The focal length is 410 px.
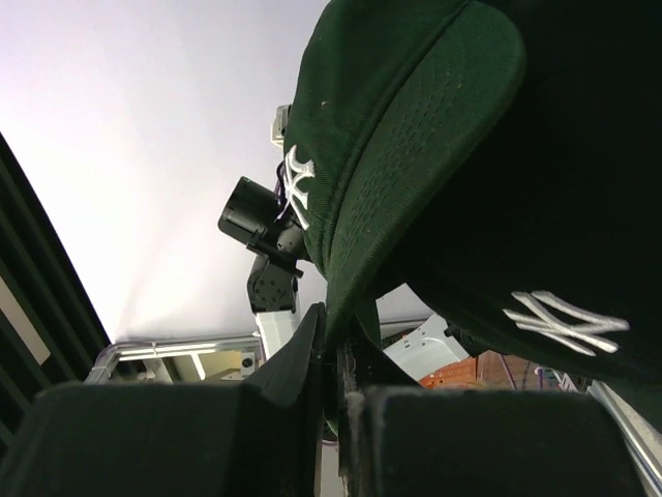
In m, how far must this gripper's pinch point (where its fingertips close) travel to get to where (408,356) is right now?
0.452

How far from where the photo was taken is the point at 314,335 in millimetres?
104

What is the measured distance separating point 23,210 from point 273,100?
2166 millimetres

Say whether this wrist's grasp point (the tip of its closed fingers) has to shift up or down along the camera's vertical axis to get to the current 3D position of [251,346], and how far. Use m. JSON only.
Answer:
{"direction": "down", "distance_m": 0.211}

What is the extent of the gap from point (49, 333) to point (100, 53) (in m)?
2.212

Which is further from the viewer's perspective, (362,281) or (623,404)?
(623,404)

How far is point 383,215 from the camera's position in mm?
95

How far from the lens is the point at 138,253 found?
0.892m

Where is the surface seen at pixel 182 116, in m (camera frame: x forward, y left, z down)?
(0.730, 0.276, -0.248)

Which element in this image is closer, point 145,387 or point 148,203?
point 145,387

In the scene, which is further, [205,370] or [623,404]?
[205,370]

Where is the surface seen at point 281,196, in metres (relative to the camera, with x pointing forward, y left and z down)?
(0.490, 0.064, -0.069)

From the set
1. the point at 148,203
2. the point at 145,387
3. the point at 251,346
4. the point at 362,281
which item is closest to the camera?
the point at 145,387

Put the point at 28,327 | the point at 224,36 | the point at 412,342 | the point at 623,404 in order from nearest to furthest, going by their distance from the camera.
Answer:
the point at 623,404 → the point at 412,342 → the point at 224,36 → the point at 28,327

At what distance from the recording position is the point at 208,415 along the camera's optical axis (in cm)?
3.3

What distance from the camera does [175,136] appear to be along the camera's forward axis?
75.0cm

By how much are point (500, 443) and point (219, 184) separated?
819 millimetres

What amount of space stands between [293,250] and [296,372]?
41.8cm

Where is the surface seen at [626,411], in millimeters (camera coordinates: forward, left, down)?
(433, -315, 171)

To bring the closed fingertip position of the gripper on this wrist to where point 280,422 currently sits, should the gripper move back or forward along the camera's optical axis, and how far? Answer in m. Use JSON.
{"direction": "back", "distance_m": 0.104}

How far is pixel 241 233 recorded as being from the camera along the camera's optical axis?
0.494 meters

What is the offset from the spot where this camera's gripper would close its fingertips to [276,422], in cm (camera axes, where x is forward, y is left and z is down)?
(-10.6, 0.5, -0.1)

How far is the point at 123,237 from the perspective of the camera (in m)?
0.871

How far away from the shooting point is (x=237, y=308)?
0.969m

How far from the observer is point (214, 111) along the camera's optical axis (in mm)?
724

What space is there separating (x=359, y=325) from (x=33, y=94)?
867mm

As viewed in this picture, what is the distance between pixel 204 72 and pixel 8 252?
2107 mm
